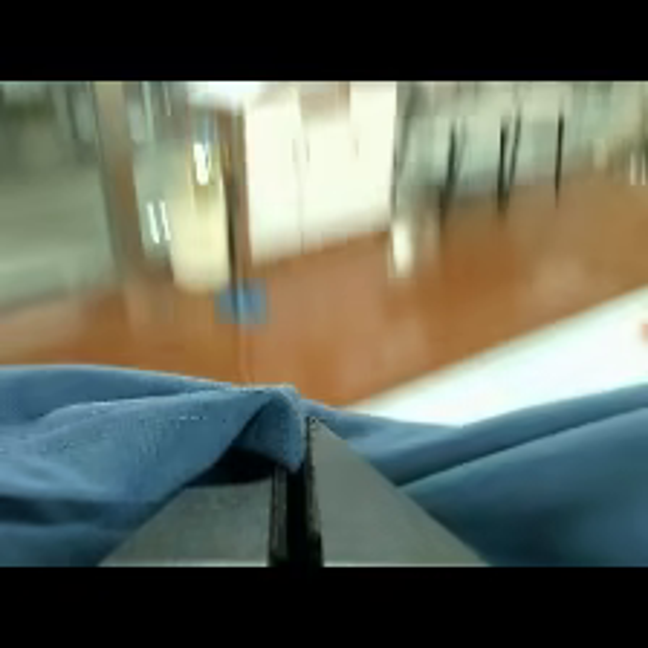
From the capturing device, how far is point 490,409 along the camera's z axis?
3.545ft

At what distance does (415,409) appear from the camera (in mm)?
1079
